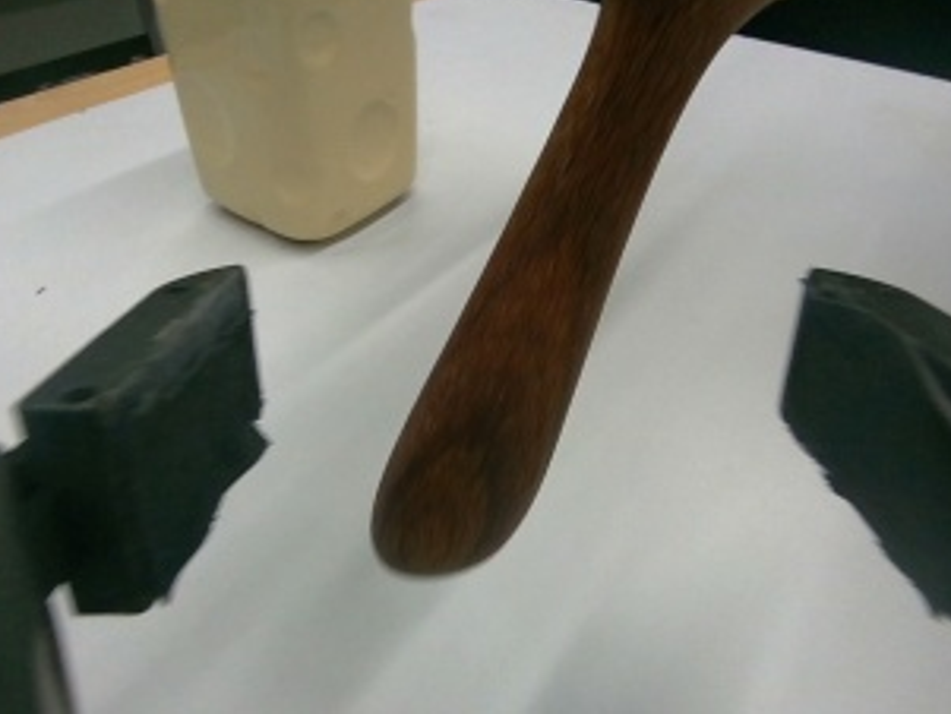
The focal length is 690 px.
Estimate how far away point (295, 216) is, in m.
0.289
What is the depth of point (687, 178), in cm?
36.2
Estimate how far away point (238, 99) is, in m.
0.264
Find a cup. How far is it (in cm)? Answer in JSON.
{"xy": [285, 26], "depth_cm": 23.6}
